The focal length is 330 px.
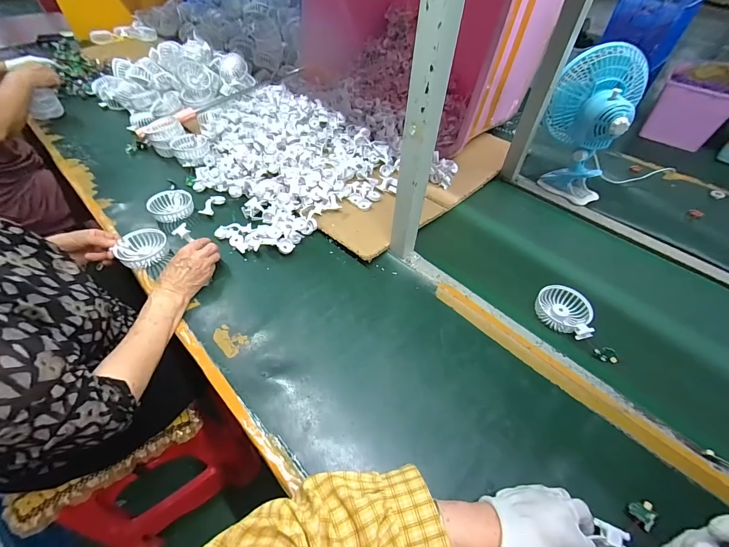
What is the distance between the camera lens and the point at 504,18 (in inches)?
25.64

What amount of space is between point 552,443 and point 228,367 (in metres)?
0.488

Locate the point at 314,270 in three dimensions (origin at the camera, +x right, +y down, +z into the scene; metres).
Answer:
(-0.099, -0.005, 0.654)

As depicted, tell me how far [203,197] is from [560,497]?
85.6 centimetres

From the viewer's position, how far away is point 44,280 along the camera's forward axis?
45.3 centimetres

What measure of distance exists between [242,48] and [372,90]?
1.578 ft

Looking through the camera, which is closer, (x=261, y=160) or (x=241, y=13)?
(x=261, y=160)

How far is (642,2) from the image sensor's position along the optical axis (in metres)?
1.573

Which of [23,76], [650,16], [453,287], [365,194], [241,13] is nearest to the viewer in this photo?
[453,287]

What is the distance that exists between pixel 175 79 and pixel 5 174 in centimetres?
55.7

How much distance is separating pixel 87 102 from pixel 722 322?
1.858m

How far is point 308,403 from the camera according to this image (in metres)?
0.490

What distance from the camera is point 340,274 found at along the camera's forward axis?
0.648 meters

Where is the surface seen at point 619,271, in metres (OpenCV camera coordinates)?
(0.677, -0.003, 0.871)

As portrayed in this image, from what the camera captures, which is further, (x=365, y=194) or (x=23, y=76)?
(x=23, y=76)

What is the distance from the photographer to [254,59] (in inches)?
42.67

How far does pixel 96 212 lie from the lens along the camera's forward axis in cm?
74.7

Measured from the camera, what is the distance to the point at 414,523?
344 millimetres

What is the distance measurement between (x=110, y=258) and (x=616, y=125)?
3.240 ft

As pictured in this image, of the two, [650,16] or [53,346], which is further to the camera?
[650,16]

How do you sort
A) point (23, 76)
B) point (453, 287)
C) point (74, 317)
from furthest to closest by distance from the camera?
point (23, 76) → point (453, 287) → point (74, 317)

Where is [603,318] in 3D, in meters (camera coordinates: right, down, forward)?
(0.509, 0.097, 0.699)

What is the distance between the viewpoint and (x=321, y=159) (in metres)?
0.824
